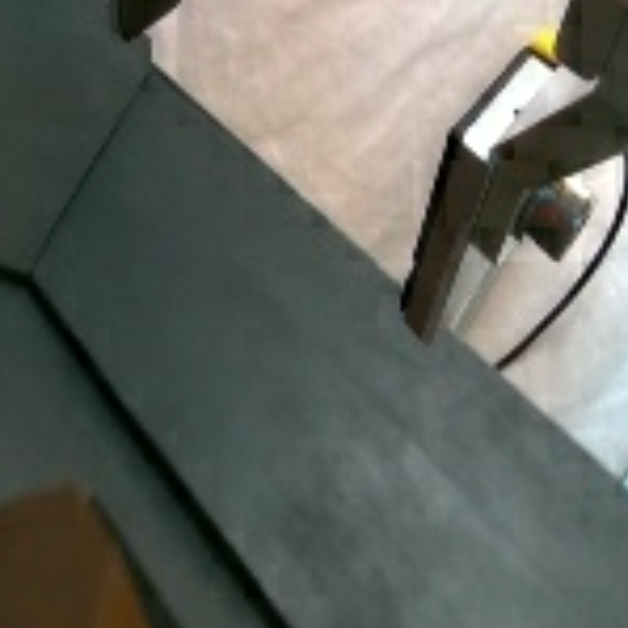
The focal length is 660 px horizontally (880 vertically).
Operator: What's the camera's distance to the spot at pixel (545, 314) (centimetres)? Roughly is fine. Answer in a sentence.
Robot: The distance from the camera to the spot at pixel (545, 314) is 55 cm.
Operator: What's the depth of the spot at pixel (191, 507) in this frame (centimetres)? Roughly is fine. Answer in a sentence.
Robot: Looking through the camera, the spot at pixel (191, 507) is about 38 cm away.
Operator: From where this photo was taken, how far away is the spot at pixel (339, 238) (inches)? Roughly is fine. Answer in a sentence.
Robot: In camera coordinates, the spot at pixel (339, 238) has a depth of 20 in.
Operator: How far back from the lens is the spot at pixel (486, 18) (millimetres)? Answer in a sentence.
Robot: The range from the camera to the spot at pixel (486, 18) is 588 mm.
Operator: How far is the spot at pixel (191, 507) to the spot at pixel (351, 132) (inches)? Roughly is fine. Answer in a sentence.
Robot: Between the spot at pixel (191, 507) and the spot at pixel (351, 132), the distance is 13 in.
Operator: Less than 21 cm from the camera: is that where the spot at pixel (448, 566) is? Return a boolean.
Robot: false
